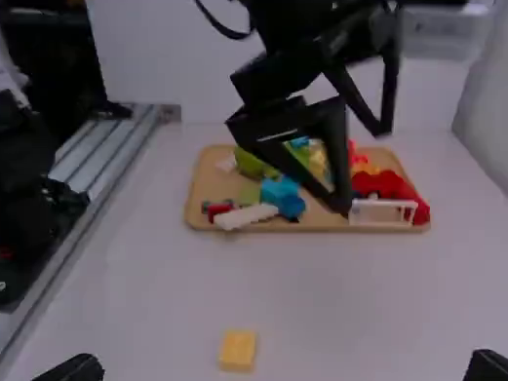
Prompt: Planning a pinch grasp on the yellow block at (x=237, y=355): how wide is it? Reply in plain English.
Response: Approximately 3.3 cm.

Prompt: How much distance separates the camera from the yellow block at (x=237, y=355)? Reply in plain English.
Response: 37.8 cm, roughly.

